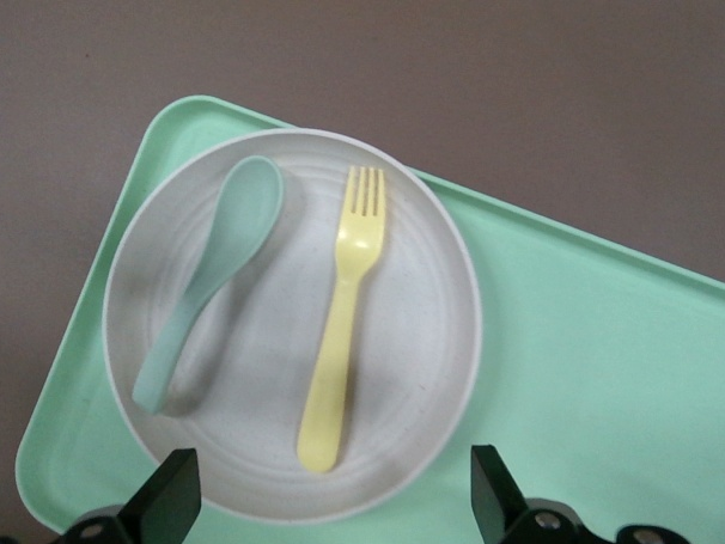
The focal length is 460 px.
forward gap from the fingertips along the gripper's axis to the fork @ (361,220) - 8.3 centimetres.
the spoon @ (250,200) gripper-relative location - Left 4.9 centimetres, up 9.6 centimetres and forward 9.1 centimetres.
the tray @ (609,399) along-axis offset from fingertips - 6.1 centimetres.
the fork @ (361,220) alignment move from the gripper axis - Right 0.9 centimetres and up 8.6 centimetres.
